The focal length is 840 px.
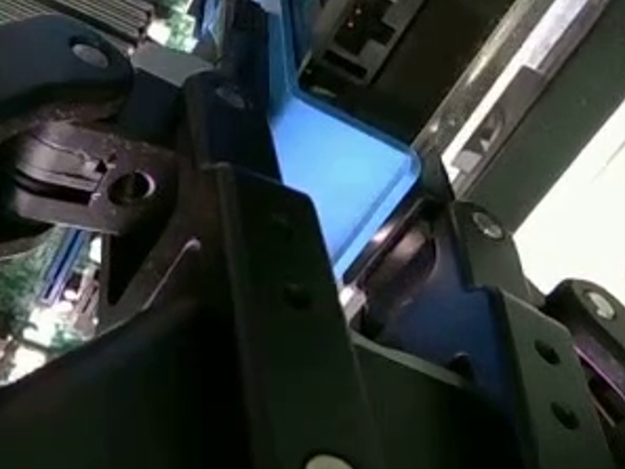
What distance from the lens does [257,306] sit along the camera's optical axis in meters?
0.079

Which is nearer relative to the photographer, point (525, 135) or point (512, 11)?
point (512, 11)

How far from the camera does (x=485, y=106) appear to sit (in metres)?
0.211

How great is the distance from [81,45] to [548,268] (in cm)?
39.1

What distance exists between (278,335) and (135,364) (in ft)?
0.043

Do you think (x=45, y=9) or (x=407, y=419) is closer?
(x=407, y=419)

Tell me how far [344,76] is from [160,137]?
4.2 centimetres

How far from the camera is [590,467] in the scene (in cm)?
8.5

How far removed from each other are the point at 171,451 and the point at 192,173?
40mm

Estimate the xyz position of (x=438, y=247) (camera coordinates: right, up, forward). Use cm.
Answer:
(1.8, -0.2, 12.5)

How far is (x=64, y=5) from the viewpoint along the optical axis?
33.4 centimetres

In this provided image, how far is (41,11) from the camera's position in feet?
1.105

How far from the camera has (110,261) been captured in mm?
110

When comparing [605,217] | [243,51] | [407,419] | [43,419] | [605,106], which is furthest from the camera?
[605,217]

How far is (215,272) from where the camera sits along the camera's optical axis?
0.085 m

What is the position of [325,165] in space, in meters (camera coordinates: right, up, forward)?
(0.002, 0.011, 0.134)

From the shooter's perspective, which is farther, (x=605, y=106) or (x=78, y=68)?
(x=605, y=106)

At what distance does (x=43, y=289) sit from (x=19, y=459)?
38.4 cm

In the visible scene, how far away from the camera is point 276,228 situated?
90 mm

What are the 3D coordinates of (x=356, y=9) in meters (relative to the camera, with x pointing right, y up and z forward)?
(0.007, 0.036, 0.132)

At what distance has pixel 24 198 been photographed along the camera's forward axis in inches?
3.99

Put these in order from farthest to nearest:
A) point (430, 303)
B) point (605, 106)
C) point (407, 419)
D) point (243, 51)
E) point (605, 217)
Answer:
point (605, 217) → point (605, 106) → point (243, 51) → point (430, 303) → point (407, 419)

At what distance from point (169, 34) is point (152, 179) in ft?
0.845
